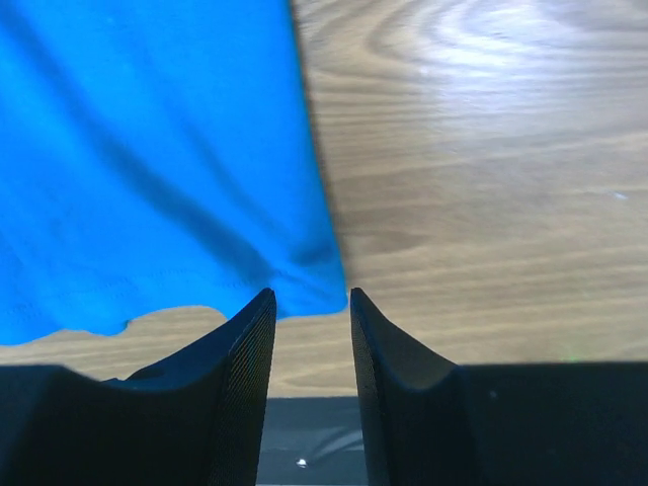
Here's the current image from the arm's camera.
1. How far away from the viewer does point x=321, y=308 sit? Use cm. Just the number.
18.1
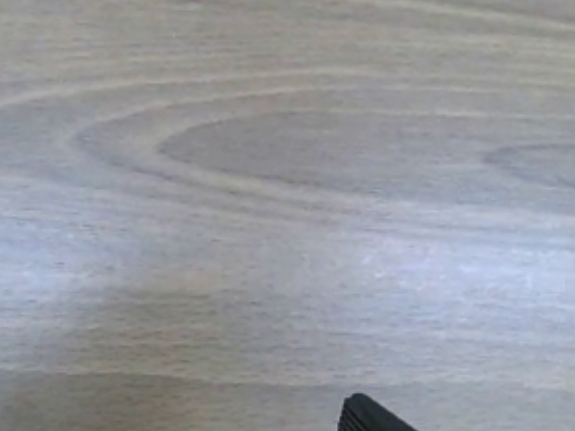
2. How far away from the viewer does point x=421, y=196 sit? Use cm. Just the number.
24.7
